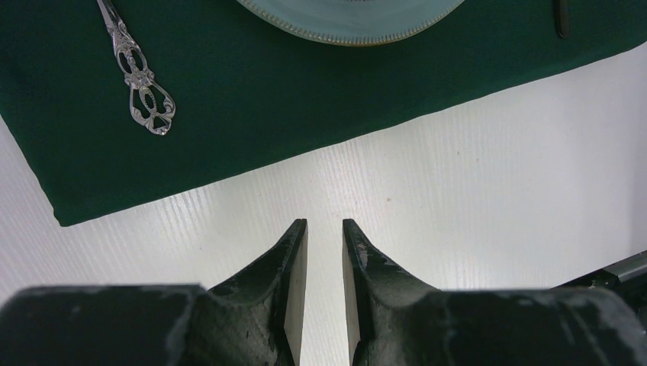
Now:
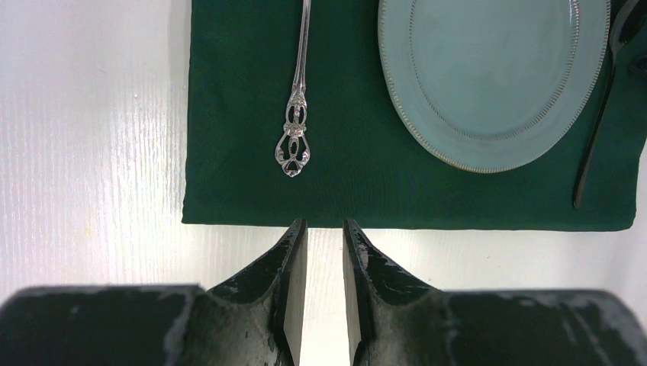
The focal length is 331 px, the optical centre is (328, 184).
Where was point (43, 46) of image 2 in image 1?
out of view
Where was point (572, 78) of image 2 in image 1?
out of view
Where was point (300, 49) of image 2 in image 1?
out of view
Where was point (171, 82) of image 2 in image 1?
out of view
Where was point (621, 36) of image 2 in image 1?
out of view
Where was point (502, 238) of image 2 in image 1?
[470, 113]
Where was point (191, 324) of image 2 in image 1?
on the gripper
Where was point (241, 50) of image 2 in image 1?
[20, 10]
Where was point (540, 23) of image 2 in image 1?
out of view
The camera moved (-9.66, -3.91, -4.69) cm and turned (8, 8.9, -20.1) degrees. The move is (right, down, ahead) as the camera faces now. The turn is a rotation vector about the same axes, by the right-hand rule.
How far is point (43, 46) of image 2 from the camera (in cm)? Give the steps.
In image 1: out of view, so can't triangulate
Depth by eye ≈ 18.7 cm
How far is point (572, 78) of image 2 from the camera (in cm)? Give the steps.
In image 1: out of view, so can't triangulate
Depth by eye ≈ 29.2 cm
